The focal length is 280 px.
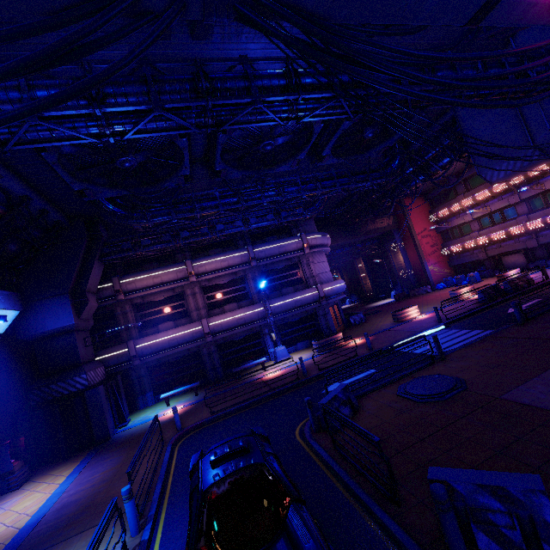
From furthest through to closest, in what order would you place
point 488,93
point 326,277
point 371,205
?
point 371,205, point 326,277, point 488,93

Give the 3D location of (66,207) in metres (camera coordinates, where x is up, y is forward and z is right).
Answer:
(3.73, 15.21, -11.53)

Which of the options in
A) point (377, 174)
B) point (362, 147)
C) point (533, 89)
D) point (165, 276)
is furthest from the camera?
point (165, 276)

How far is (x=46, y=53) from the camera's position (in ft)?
9.33

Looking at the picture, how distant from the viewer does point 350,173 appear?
17.6 meters

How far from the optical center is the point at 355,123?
14.0 m

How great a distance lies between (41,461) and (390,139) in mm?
25634

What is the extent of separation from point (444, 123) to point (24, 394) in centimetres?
2957

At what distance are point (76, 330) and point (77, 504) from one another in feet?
32.0

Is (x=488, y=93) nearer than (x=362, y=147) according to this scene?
Yes

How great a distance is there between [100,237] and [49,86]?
12764 millimetres

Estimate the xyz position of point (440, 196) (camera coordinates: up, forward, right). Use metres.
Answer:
(10.19, 35.62, 21.43)

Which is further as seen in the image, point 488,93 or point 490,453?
point 488,93

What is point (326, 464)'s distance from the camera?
24.1 ft

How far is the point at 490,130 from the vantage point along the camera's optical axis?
15.4 m

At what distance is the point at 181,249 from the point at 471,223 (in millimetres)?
32676

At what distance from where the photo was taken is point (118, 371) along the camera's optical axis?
19.4 meters

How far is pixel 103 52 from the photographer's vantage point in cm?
799

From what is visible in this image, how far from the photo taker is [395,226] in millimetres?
37188

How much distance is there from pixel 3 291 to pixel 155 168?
32.1 ft

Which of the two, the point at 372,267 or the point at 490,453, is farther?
the point at 372,267

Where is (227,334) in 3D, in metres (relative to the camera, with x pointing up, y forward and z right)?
(-4.57, 21.03, -3.65)

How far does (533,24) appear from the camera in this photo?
578cm
